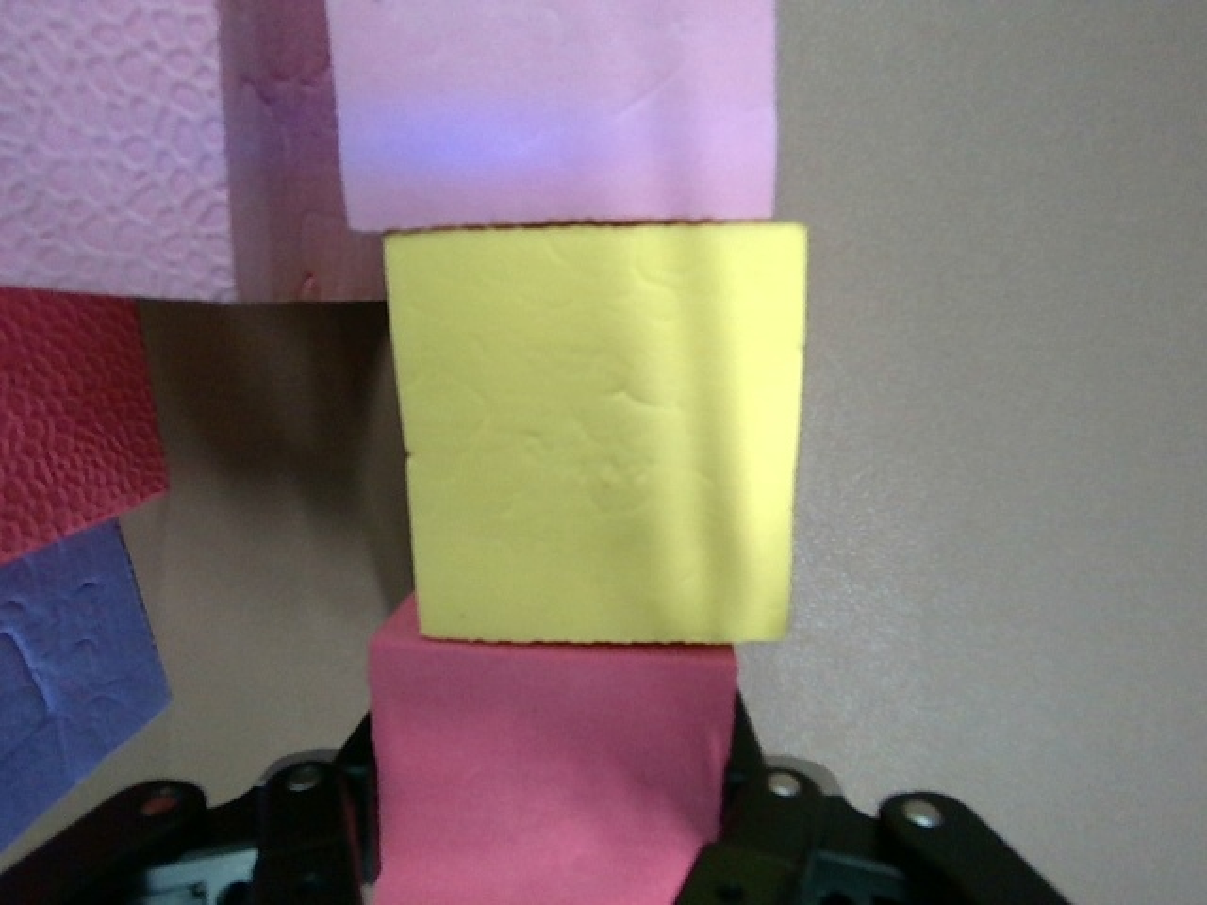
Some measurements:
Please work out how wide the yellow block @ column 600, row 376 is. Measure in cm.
5.8
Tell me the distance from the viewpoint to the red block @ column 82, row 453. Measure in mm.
147
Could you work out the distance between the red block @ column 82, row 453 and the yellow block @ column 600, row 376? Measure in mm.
114
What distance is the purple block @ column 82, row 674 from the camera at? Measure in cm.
16.3
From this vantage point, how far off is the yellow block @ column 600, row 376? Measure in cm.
10.5
